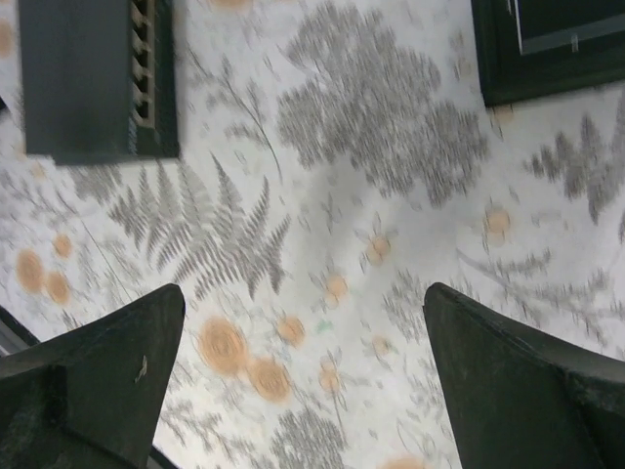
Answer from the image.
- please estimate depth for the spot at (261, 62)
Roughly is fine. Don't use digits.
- Twenty-five centimetres.
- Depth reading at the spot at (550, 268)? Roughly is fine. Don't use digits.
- Twenty centimetres.
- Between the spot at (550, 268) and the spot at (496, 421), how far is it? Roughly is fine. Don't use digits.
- Thirteen centimetres.
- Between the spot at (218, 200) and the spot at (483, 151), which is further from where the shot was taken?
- The spot at (218, 200).
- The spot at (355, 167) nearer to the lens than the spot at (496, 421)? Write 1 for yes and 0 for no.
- 0
